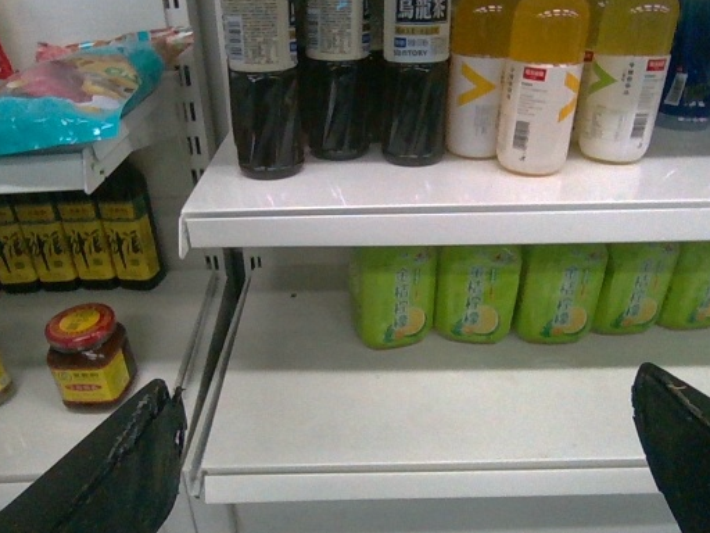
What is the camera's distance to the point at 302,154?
0.557 metres

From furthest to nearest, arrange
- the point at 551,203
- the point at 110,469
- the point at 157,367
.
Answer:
the point at 157,367
the point at 551,203
the point at 110,469

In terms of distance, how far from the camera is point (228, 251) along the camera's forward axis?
92.3cm

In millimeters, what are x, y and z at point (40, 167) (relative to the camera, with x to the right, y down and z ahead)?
(-253, -80, 445)

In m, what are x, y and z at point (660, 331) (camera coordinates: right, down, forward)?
(0.410, 0.087, 0.751)

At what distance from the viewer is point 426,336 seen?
2.436ft

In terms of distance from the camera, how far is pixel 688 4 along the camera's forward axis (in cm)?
62.4

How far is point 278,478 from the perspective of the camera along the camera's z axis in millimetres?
574

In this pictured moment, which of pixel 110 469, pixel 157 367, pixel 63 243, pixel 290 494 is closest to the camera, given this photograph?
pixel 110 469

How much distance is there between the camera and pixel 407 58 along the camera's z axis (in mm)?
516

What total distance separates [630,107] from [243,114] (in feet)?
1.199

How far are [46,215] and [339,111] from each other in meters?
0.487

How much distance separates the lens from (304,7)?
0.532 metres

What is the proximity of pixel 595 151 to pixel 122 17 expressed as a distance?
60.4 cm

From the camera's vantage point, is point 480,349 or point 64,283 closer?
point 480,349

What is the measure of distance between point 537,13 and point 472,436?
423 mm

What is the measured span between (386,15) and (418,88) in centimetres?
7.1

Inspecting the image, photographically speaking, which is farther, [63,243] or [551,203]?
[63,243]

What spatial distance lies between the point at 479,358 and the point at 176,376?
377 mm

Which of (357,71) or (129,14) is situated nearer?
(357,71)

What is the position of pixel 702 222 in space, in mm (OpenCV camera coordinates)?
(302, -38, 486)

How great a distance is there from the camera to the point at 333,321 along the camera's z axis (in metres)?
0.783

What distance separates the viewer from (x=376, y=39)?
56.1cm
